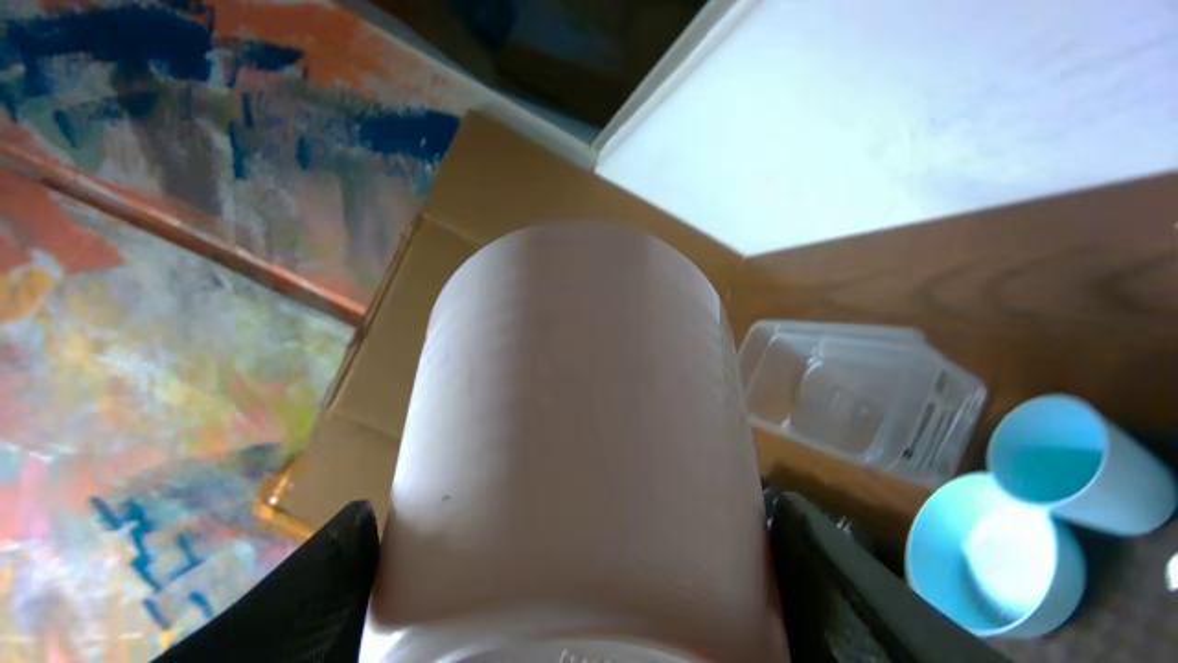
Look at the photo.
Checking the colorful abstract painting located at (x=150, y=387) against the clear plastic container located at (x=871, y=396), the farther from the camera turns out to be the colorful abstract painting.
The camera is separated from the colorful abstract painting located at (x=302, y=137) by 103.1 centimetres.
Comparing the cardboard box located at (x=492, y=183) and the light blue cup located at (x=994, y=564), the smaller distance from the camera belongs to the light blue cup.
